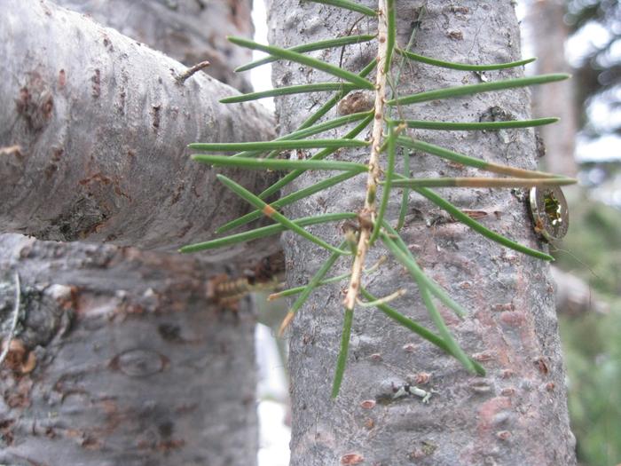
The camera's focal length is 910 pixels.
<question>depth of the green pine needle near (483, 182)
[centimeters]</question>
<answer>That's 16.0 centimeters.</answer>
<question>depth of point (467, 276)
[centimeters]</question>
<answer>That's 20.0 centimeters.</answer>
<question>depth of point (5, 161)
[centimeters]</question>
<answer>That's 19.2 centimeters.</answer>
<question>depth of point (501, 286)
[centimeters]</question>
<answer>That's 20.1 centimeters.</answer>
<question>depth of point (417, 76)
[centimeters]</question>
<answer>That's 20.9 centimeters.</answer>
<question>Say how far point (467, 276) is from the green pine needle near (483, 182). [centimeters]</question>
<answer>About 4.4 centimeters.</answer>
